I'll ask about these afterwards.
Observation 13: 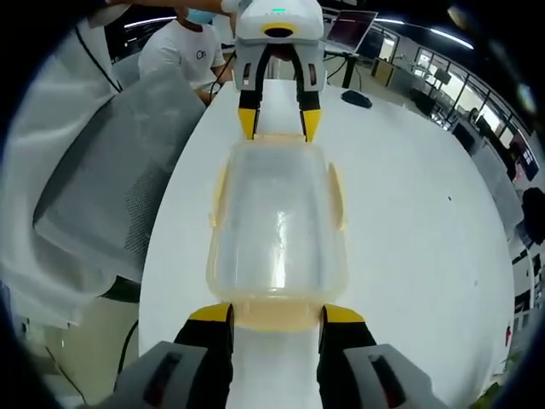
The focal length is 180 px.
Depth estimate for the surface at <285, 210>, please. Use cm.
I'd say 20.6 cm.
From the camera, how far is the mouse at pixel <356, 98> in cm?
Approximately 42.1 cm.
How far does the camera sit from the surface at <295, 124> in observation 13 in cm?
Roughly 34.1 cm.
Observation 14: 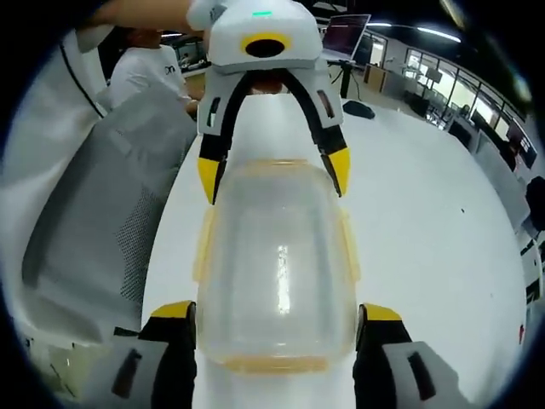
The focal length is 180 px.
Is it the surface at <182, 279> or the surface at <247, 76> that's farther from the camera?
The surface at <182, 279> is further.
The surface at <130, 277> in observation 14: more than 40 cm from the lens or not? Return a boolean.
false
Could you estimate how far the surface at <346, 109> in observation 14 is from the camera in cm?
42.1 cm, roughly.
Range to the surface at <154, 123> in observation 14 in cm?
Roughly 26.5 cm.
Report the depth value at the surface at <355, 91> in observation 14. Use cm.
Looks like 255.0 cm.
